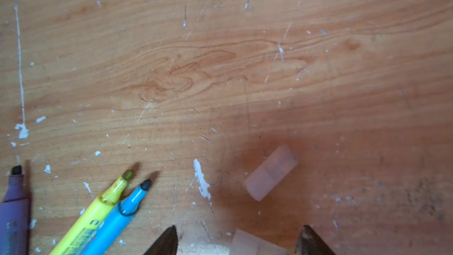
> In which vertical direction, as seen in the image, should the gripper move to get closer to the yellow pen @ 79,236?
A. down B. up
A
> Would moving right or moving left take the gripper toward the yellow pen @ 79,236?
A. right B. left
B
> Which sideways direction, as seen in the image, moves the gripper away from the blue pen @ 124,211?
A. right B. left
A
